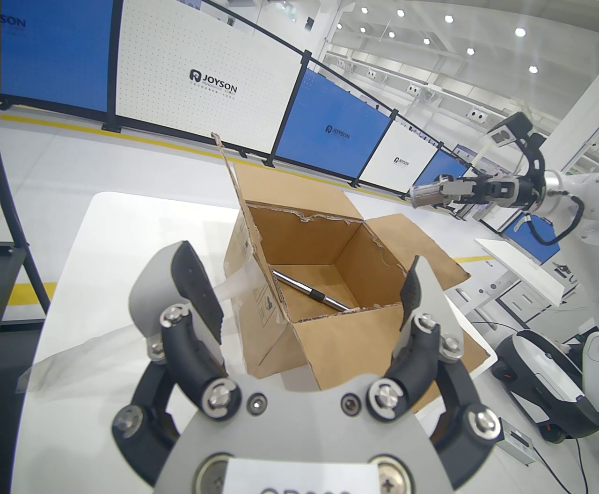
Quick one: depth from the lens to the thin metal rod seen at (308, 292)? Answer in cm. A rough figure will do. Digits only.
49

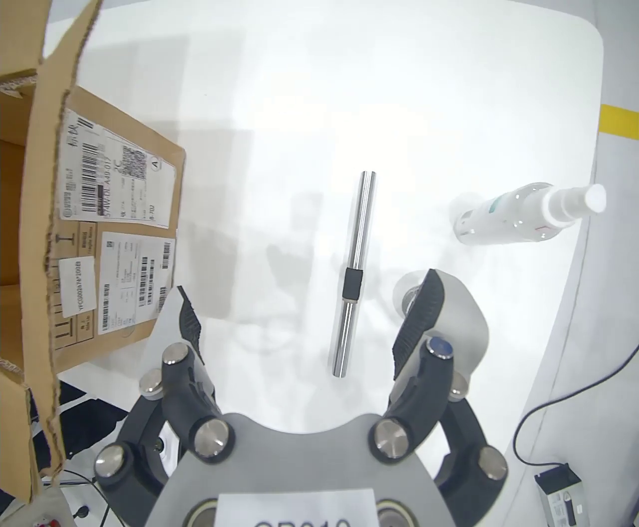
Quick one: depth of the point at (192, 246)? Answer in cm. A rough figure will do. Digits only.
31

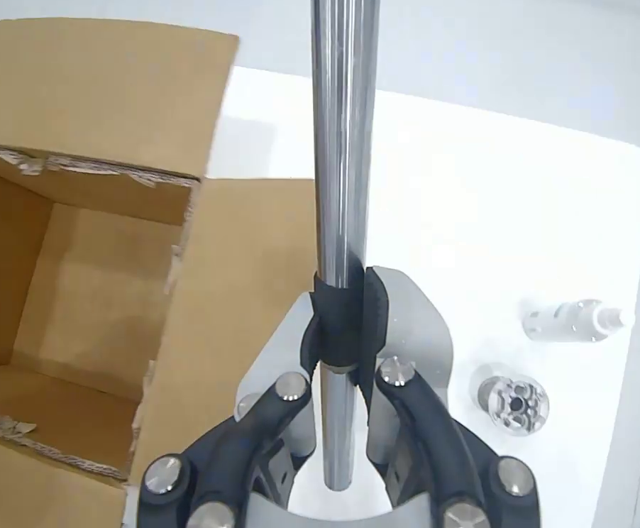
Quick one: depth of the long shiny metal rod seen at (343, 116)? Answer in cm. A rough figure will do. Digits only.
9

